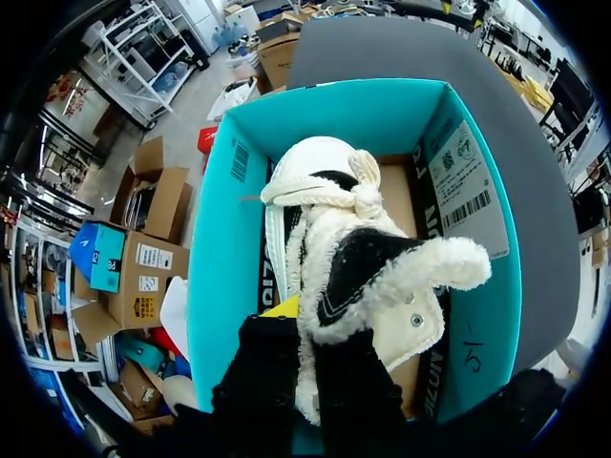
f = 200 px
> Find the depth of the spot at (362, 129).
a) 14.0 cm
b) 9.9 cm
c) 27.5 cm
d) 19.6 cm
d
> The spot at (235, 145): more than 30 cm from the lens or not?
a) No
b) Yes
a
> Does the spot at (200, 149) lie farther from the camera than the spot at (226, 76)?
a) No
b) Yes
a
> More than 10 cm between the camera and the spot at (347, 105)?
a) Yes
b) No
a
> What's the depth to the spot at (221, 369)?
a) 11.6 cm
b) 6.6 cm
a
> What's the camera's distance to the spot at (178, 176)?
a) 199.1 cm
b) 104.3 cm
b
